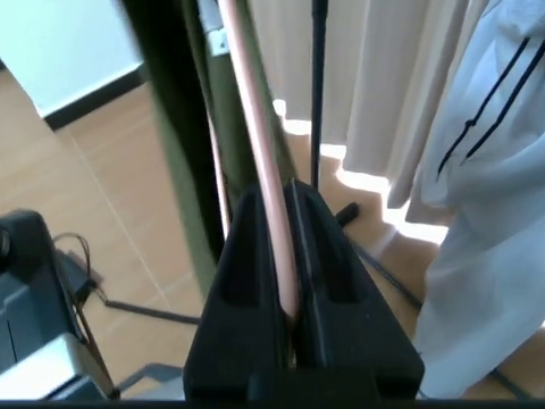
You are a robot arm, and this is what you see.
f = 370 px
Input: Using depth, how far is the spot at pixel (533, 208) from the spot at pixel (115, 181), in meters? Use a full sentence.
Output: The distance separating the spot at pixel (533, 208) and the spot at pixel (115, 181) is roughly 1.443 m.
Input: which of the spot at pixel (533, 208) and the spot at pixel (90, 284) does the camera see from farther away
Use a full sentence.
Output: Between the spot at pixel (533, 208) and the spot at pixel (90, 284), the greater distance from the camera belongs to the spot at pixel (90, 284).
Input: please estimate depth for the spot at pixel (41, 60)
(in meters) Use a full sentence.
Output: The image puts the spot at pixel (41, 60) at a depth of 1.538 m.
